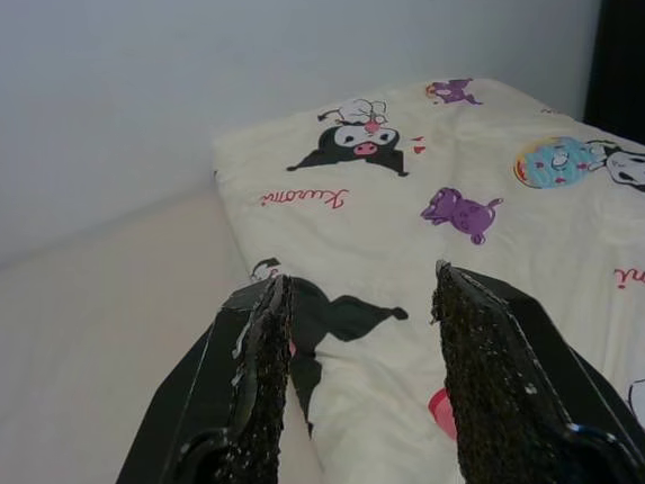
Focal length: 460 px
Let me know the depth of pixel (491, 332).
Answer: 0.076 metres.
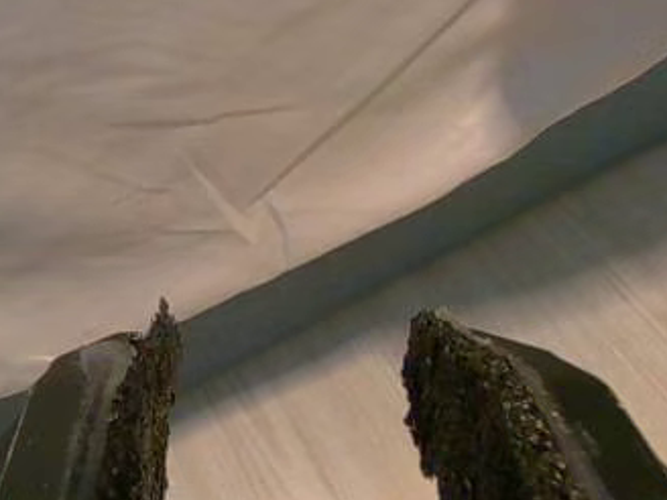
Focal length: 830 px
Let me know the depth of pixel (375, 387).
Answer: 0.547 metres.
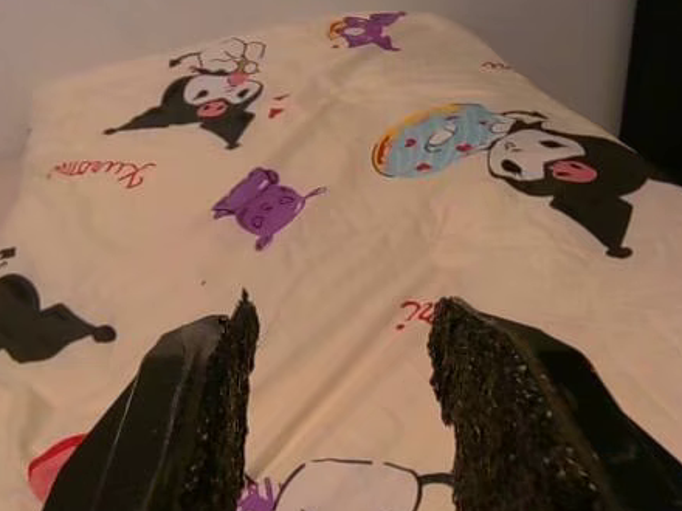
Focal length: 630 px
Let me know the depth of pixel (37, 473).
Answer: 0.385 metres.
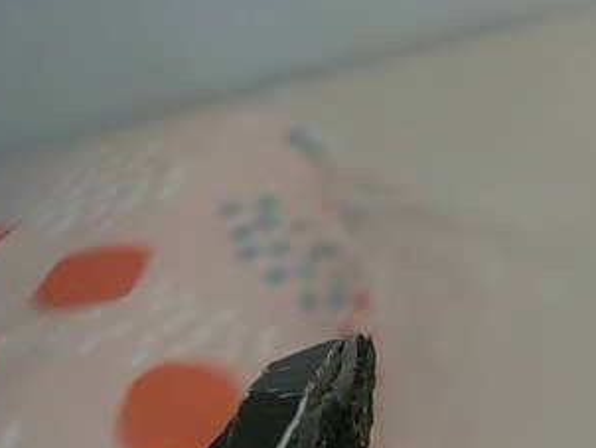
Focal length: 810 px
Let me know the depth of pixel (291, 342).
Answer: 0.442 metres.
